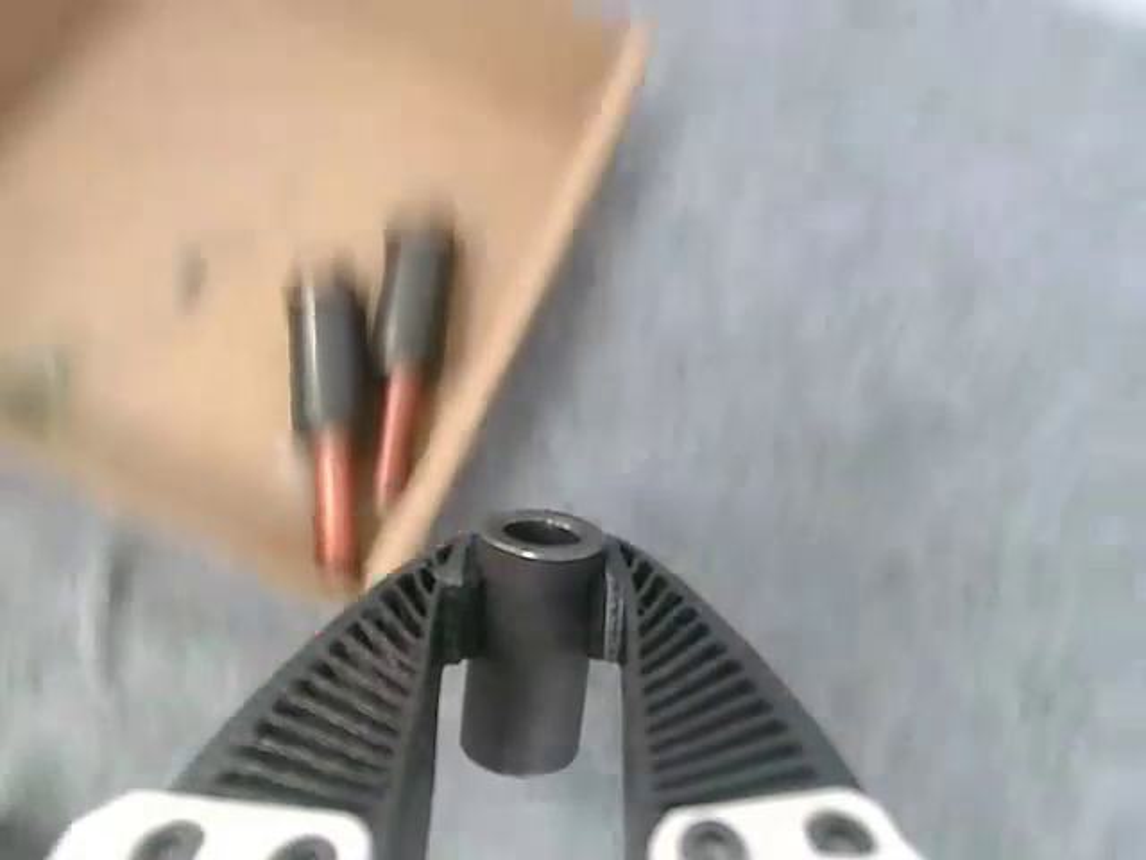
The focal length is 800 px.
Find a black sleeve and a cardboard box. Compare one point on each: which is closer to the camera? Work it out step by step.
Black sleeve: at (529, 644), depth ≈ 11.2 cm
Cardboard box: at (162, 162), depth ≈ 23.6 cm
Comparison: 11.2 < 23.6
Answer: black sleeve
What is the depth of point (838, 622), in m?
0.21
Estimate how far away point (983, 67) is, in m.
0.32
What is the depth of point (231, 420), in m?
0.21
